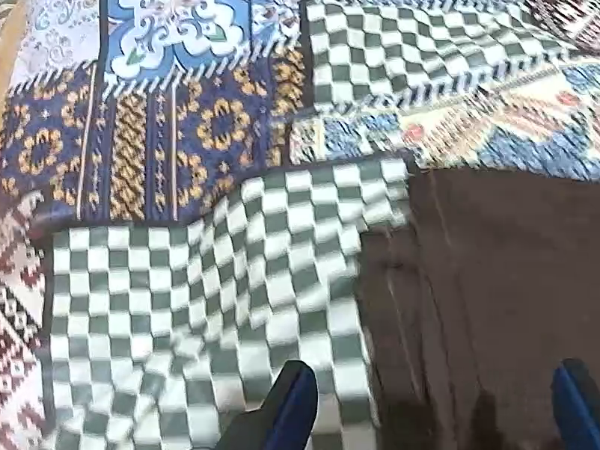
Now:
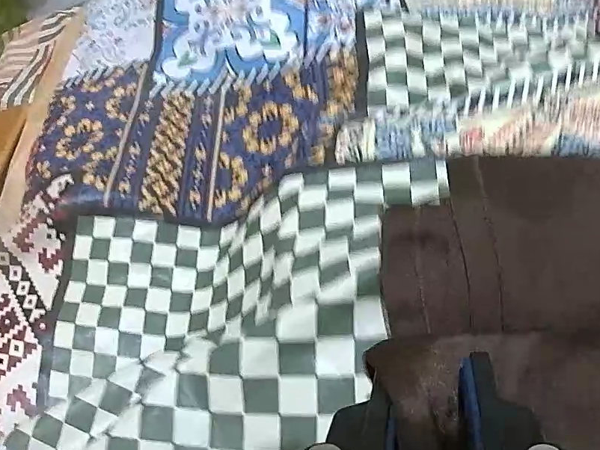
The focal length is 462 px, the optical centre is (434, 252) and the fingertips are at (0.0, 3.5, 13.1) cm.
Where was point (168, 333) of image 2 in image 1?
[154, 332]
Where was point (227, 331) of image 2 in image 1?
[210, 327]
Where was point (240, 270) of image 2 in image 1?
[213, 269]
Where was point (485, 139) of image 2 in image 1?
[425, 135]
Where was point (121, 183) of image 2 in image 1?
[90, 195]
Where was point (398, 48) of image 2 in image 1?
[341, 41]
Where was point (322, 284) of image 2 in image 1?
[297, 290]
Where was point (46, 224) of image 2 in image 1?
[24, 244]
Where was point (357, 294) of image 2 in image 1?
[330, 300]
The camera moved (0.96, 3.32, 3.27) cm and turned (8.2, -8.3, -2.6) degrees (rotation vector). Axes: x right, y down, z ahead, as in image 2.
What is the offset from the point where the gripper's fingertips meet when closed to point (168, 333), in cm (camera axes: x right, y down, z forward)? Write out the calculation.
Match in image 1: (154, 332)
Lens distortion: too large to triangulate
Depth by eye ~ 22.9 cm
Right of the camera ~ -15.1 cm
Down from the camera ~ 4.6 cm
From the fingertips = (right, down, depth) - fingertips = (-15.1, 4.6, 22.9) - (0.0, 3.5, 13.1) = (-15.1, 1.1, 9.8) cm
Is that point where the fingertips would close? no
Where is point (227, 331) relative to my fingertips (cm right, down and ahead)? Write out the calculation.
Match in image 1: (210, 327)
Lens distortion: too large to triangulate
Depth by eye ~ 22.1 cm
Right of the camera ~ -10.8 cm
Down from the camera ~ 4.1 cm
From the fingertips = (right, down, depth) - fingertips = (-10.8, 4.1, 22.1) - (0.0, 3.5, 13.1) = (-10.8, 0.6, 9.0) cm
Is that point where the fingertips would close? no
